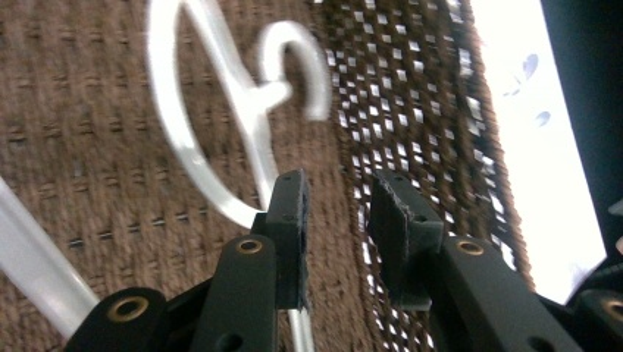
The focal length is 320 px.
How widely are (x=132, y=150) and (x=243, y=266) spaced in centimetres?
13.9

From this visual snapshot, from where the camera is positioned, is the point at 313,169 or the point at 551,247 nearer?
the point at 313,169

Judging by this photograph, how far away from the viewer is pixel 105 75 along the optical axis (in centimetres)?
16.8

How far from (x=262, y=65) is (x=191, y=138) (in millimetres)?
73

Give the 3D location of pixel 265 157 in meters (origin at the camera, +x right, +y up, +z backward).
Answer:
(-0.031, 0.012, -0.211)

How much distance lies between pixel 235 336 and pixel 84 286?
0.146 m

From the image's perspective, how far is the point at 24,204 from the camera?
0.143 m

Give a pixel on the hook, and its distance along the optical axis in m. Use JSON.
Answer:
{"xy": [316, 81], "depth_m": 0.239}

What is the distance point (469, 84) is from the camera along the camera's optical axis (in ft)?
0.521

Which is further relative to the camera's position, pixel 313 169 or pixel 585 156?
pixel 585 156

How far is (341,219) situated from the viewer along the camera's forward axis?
23.9cm

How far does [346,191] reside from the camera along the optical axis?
245mm

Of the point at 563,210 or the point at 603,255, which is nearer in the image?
the point at 563,210

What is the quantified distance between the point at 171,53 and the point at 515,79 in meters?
0.487

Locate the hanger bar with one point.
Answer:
(213, 182)

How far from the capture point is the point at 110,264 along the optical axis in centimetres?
15.8

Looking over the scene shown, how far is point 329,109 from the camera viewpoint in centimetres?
24.5

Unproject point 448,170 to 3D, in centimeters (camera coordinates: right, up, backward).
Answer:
(7.6, 0.3, -17.5)

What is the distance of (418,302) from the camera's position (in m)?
0.079
